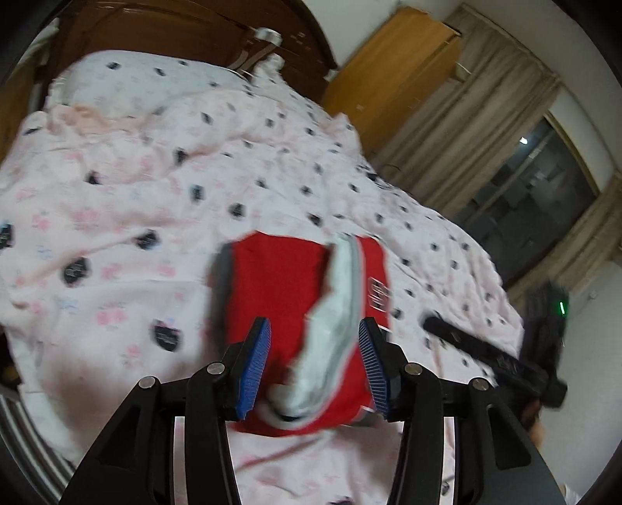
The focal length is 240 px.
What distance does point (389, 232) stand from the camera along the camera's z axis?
0.68m

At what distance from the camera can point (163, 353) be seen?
0.16m

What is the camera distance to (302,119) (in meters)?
0.73

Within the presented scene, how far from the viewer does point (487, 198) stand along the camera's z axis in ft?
5.18

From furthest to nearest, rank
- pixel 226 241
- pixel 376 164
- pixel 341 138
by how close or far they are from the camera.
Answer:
pixel 376 164 > pixel 341 138 > pixel 226 241

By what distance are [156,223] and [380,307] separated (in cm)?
27.5

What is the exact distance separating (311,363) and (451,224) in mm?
960

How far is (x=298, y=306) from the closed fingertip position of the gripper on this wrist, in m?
0.07

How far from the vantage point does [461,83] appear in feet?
4.12

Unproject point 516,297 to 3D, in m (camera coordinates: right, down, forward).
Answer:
(1.853, 0.317, 1.560)

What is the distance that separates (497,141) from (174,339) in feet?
7.20

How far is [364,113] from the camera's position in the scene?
4.039ft

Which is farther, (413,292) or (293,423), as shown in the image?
(413,292)

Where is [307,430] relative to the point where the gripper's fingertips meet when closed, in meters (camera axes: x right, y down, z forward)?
(-0.003, 0.096, 0.023)

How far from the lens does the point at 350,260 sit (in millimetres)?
246

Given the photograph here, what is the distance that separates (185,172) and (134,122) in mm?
166

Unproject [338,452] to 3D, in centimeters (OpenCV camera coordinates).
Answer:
(2.9, 20.9, 20.1)

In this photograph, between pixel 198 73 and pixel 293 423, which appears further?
pixel 198 73

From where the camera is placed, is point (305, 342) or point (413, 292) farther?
point (413, 292)

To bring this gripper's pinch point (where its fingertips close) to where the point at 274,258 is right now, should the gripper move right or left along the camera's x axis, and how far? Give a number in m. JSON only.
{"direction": "left", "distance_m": 0.036}

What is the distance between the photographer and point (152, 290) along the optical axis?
0.597 ft

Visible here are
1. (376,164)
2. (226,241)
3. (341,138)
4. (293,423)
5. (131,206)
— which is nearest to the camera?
(293,423)

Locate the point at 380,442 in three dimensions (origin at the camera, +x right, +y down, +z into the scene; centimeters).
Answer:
(9.0, 23.6, 23.9)

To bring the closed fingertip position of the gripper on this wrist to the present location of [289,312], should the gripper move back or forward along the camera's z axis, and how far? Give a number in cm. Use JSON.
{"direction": "forward", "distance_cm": 6.8}

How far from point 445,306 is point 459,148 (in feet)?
4.93

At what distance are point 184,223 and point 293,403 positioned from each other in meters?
0.25

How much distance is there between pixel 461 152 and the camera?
4.881ft
